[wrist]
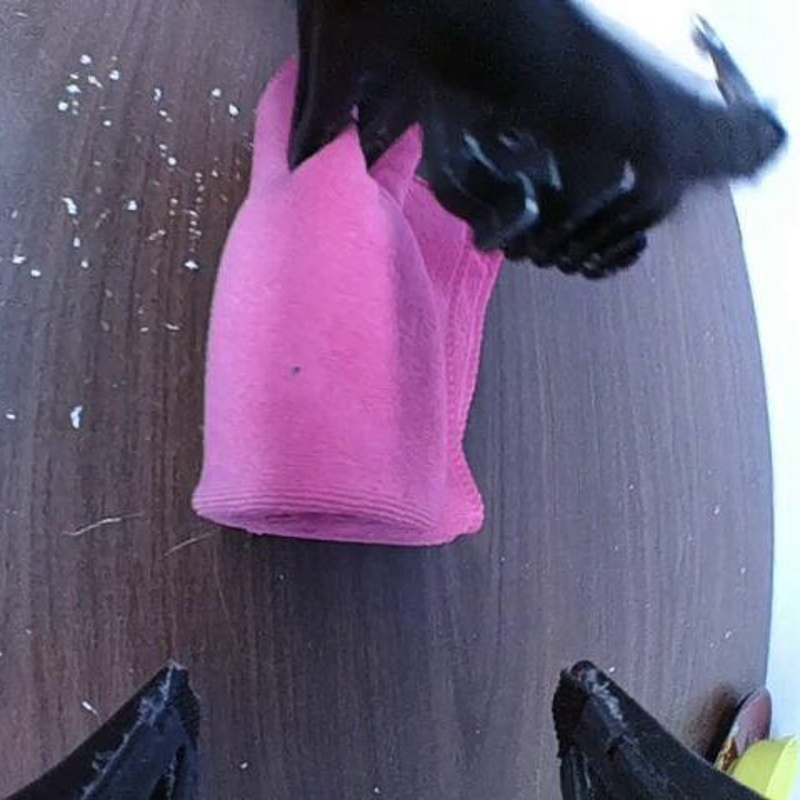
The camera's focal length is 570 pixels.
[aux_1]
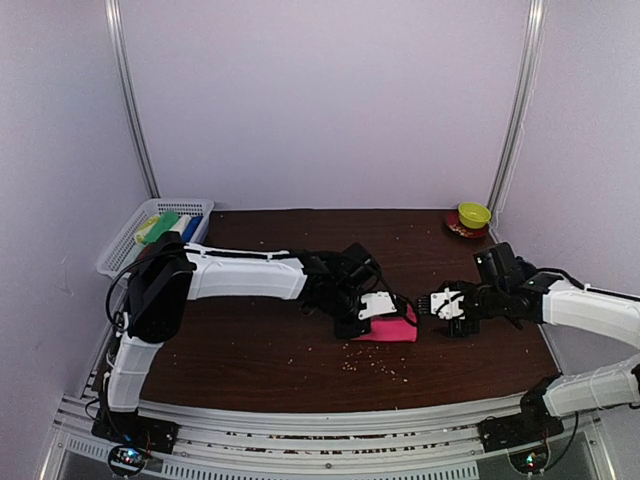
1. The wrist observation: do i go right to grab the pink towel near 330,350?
No
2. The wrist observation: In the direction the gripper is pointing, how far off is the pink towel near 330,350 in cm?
6.1 centimetres
